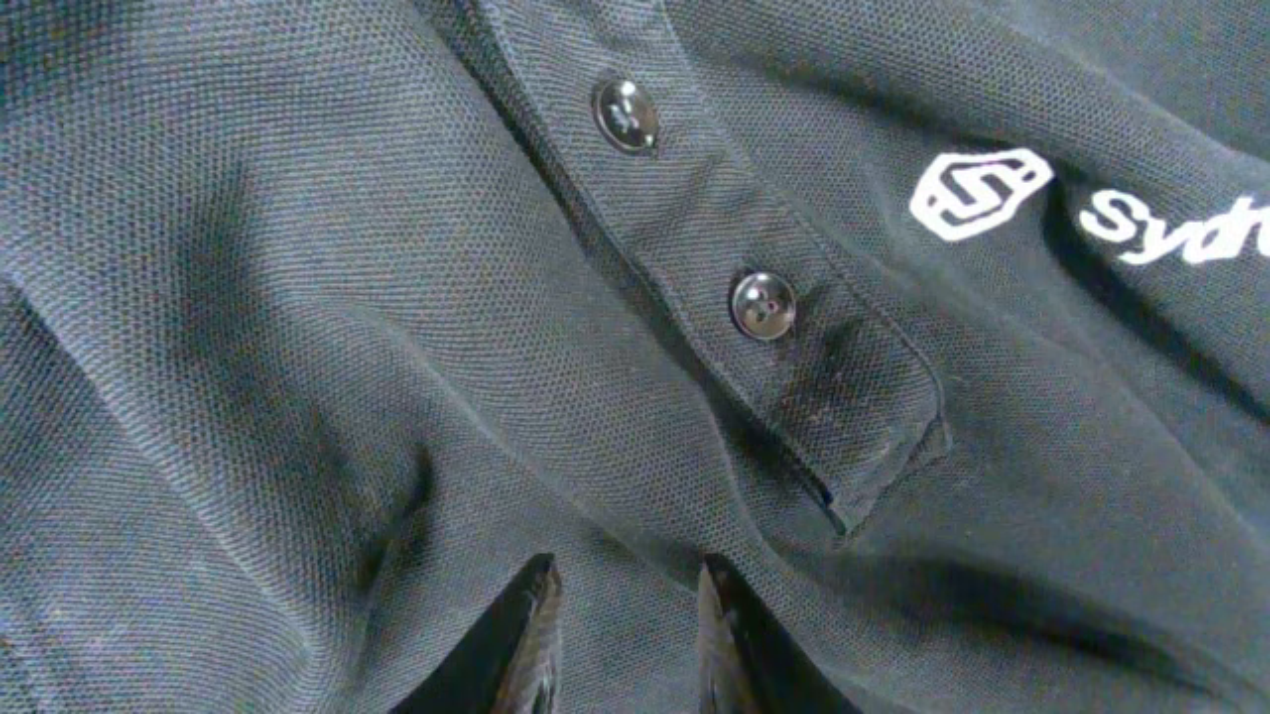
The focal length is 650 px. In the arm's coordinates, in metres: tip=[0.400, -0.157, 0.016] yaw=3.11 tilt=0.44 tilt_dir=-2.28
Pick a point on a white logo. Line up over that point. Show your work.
White logo: pixel (973, 191)
Spot straight below the gripper: (596, 530)
Error right in the picture ≈ 0.070 m
Error up in the picture ≈ 0.063 m
Picture right, in the arm's axes = (cos(yaw), sin(yaw)) = (cos(3.11), sin(3.11)) = (-1.000, 0.032)
Picture up, in the arm's axes = (-sin(yaw), cos(yaw)) = (-0.032, -1.000)
Move = error right * picture right + error up * picture up = 0.070 * (-1.000, 0.032) + 0.063 * (-0.032, -1.000) = (-0.072, -0.061) m
Goal = tip + move = (0.400, -0.157) + (-0.072, -0.061) = (0.328, -0.218) m
Length of the move = sqrt((-0.072)^2 + (-0.061)^2) = 0.094 m
Lined up already (within 0.02 m)? 0.094 >= 0.02, so no
